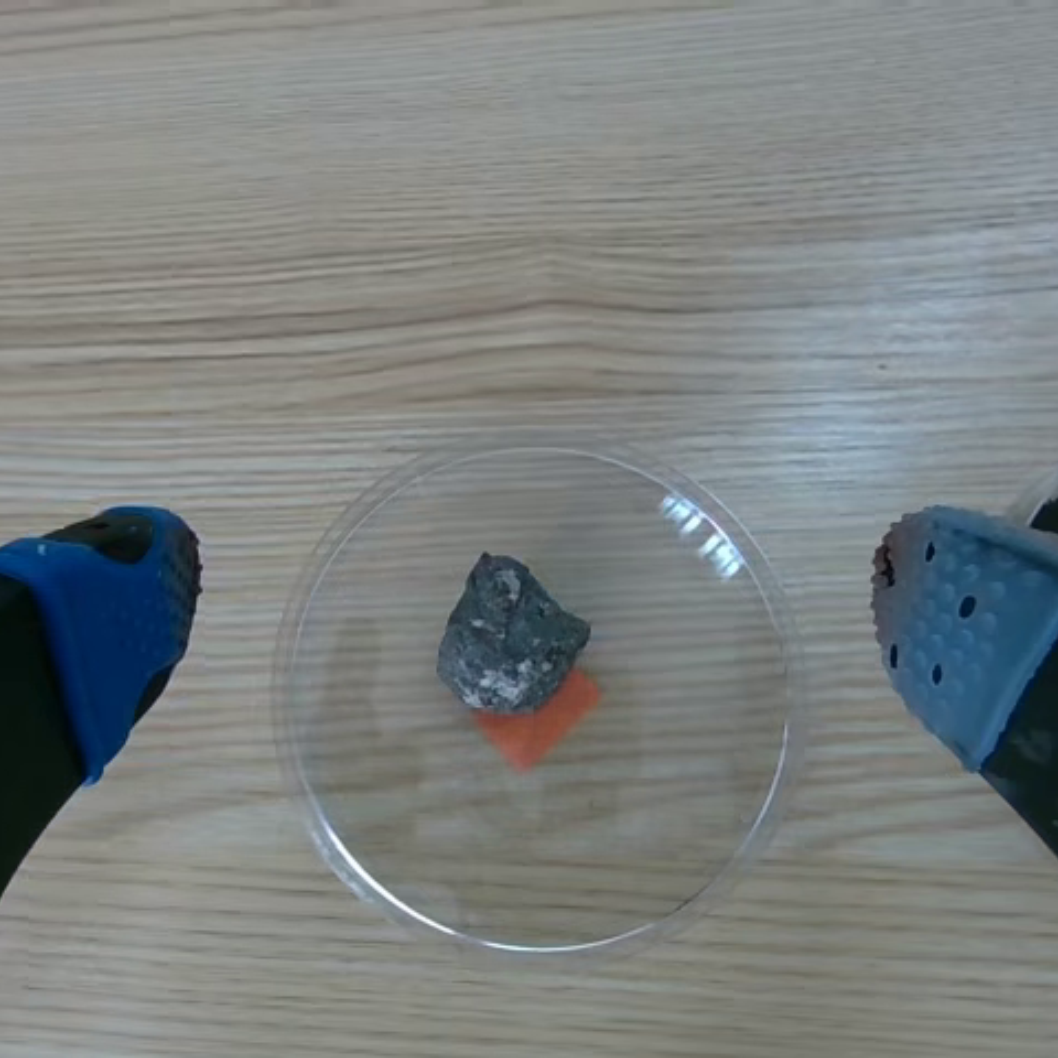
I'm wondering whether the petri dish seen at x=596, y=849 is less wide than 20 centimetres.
yes

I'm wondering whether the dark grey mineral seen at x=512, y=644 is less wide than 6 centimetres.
yes

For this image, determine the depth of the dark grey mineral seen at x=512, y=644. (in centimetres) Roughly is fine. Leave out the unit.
16

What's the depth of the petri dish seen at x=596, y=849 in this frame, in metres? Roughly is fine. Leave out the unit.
0.16

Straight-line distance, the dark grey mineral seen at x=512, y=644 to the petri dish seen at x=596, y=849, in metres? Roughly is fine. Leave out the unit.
0.04

